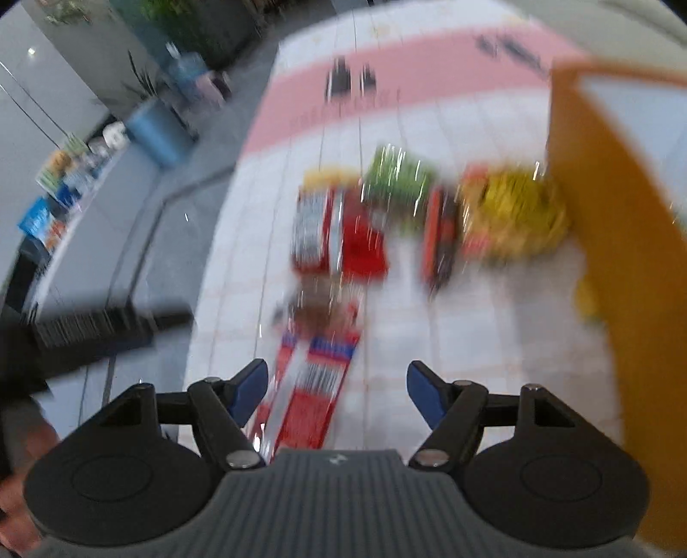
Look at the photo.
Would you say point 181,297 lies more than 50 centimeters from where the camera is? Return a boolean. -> true
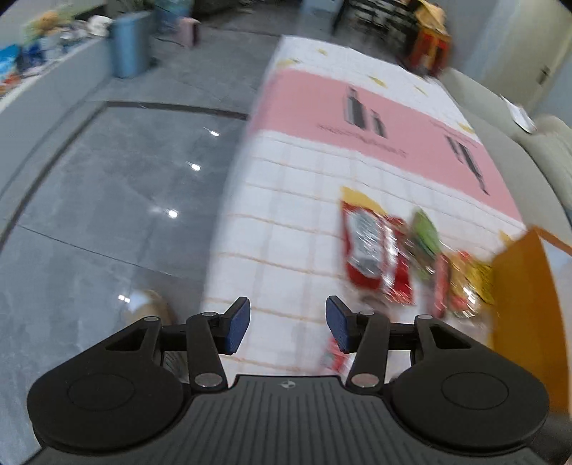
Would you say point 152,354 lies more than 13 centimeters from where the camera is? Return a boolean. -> false
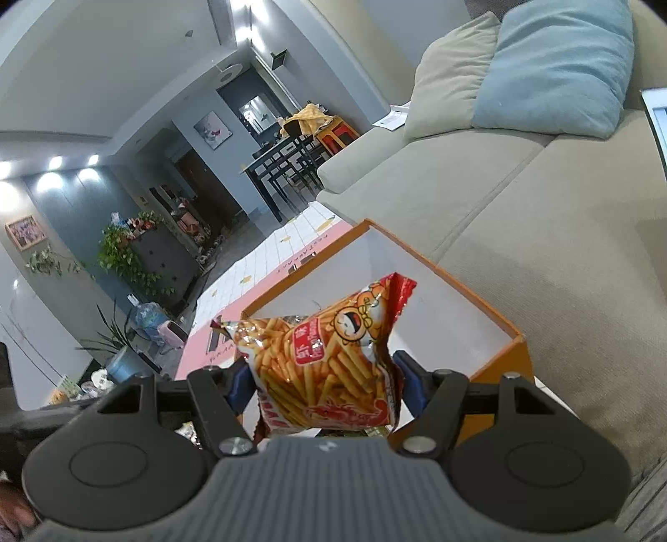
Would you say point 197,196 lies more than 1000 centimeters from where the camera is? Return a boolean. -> false
